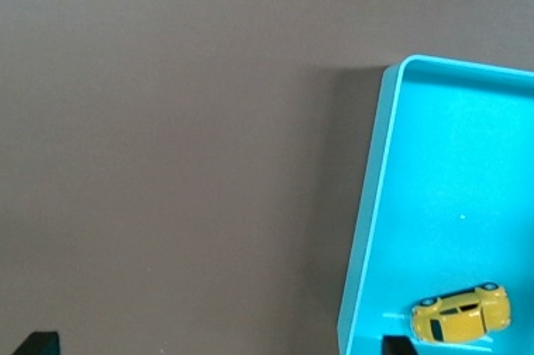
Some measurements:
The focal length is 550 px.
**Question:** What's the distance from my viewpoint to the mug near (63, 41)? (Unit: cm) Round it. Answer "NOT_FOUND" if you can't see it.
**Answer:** NOT_FOUND

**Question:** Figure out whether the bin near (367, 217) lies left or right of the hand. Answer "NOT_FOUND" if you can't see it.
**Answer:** Hmm, right.

